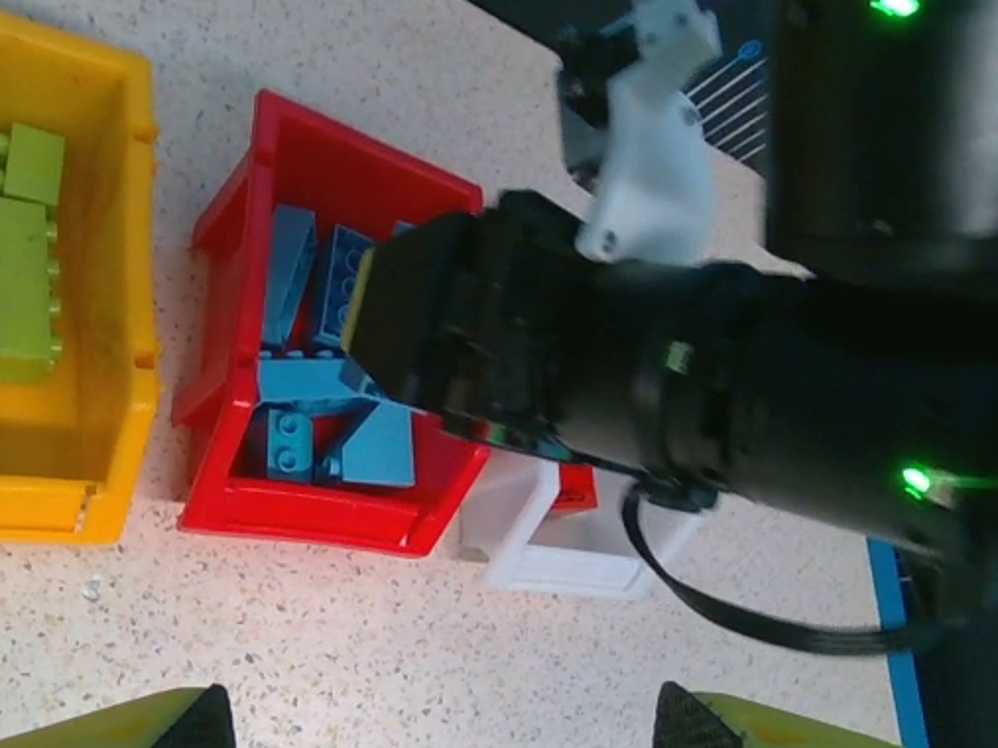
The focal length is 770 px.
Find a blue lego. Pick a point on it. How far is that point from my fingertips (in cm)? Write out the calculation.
Where the fingertips would meet: at (445, 729), depth ~ 9.3 cm
Blue lego: at (292, 250), depth ~ 35.9 cm
Ahead = object depth - fingertip depth = 35.9 - 9.3 = 26.6 cm
Right of the fingertips ~ -6.8 cm
Down from the fingertips ~ -12.7 cm
Distance = sqrt(ahead**2 + right**2 + down**2) = sqrt(26.6**2 + (-6.8)**2 + (-12.7)**2) = 30.3 cm
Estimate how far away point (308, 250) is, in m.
0.373
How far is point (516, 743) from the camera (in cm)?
40.9
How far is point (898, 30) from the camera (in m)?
0.121
